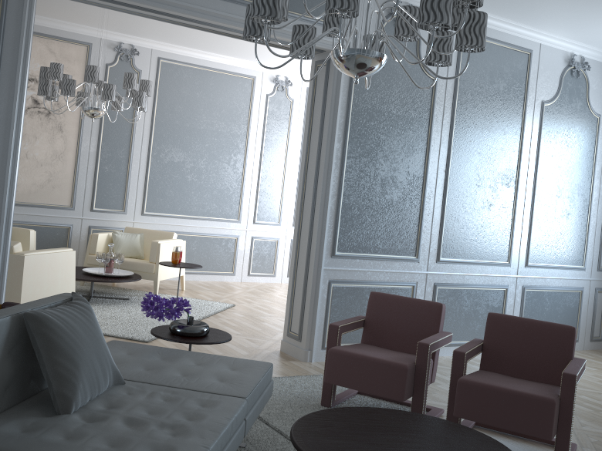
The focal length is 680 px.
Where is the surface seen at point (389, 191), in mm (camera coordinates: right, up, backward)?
(655, 253, -5089)

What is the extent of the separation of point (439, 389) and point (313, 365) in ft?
2.79

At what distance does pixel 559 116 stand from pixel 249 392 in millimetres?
4446

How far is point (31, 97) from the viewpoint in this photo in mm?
7086

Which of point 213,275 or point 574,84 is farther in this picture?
point 213,275

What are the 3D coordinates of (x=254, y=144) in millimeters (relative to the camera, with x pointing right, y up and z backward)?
(-587, 1018, -8545)

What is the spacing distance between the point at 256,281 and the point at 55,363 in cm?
654

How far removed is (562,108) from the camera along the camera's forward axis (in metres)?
6.04

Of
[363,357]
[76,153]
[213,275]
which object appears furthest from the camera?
[213,275]

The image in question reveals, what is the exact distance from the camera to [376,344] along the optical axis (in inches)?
159

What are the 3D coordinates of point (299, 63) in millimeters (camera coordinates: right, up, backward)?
(-23, 1956, -8175)

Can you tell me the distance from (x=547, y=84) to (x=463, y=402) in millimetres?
3587

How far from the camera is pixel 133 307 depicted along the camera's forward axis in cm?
607

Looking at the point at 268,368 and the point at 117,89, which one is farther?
the point at 117,89

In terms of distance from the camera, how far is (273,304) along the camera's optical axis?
7.19 meters

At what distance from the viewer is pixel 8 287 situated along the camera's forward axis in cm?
472

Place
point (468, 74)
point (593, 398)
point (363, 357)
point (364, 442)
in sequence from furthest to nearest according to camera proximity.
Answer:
point (468, 74) > point (593, 398) > point (363, 357) > point (364, 442)

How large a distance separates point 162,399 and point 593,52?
17.4 feet

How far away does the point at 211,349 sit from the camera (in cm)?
489

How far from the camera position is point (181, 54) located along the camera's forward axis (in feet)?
26.0

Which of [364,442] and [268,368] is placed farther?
[268,368]

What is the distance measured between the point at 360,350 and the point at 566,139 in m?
3.47

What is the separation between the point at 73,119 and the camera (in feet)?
24.1
